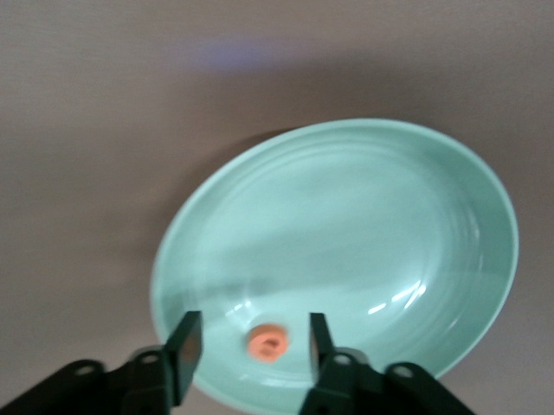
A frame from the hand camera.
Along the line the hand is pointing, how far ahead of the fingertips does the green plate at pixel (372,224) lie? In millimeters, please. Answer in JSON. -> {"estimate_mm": 29}
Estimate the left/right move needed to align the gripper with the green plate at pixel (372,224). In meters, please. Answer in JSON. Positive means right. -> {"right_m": 0.063}
